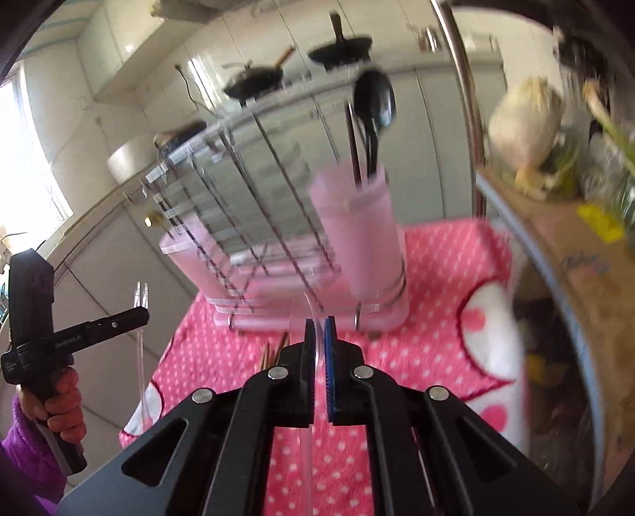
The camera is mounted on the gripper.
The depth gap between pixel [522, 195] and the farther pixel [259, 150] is 65.1 cm.
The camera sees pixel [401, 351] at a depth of 22.8 cm.
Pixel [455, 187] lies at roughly 89.6 cm from the camera.
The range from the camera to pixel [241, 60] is 105.8 cm.
